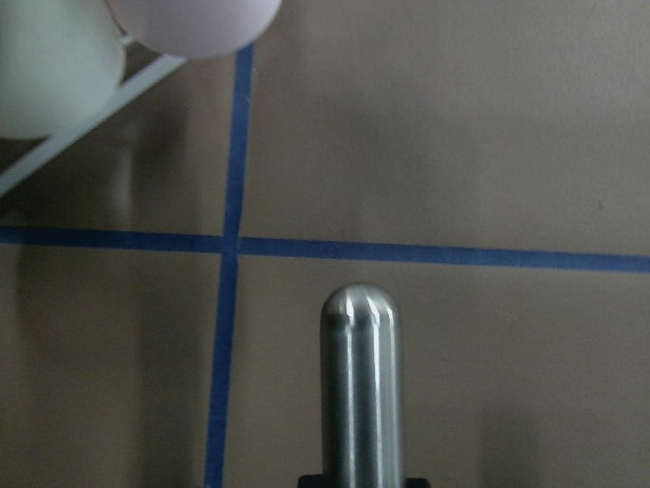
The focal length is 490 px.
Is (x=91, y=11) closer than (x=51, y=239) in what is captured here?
Yes

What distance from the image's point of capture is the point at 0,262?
26.9 cm

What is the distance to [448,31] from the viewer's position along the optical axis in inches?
11.03

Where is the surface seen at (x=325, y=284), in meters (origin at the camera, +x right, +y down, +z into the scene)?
(0.000, 0.022, 0.268)

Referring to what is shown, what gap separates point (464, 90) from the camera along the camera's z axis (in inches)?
10.93

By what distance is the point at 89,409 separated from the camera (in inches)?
10.31

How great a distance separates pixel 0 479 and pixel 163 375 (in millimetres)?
100

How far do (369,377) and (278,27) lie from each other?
21.5cm

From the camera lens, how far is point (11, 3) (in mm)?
142

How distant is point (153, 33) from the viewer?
7.55 inches

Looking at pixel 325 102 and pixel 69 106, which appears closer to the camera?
pixel 69 106

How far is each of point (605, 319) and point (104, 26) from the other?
27.9 centimetres

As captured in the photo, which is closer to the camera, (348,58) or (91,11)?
(91,11)

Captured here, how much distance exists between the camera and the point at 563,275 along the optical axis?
26.9 centimetres

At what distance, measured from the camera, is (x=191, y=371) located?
0.866ft

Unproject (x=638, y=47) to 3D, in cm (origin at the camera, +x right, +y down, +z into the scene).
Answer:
(18.1, -11.4, 28.0)

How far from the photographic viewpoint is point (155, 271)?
0.27m

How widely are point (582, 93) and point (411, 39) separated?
4.02 inches

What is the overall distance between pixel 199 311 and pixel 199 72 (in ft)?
0.44

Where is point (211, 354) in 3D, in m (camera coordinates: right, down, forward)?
(-0.061, 0.059, 0.265)

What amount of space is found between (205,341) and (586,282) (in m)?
0.21
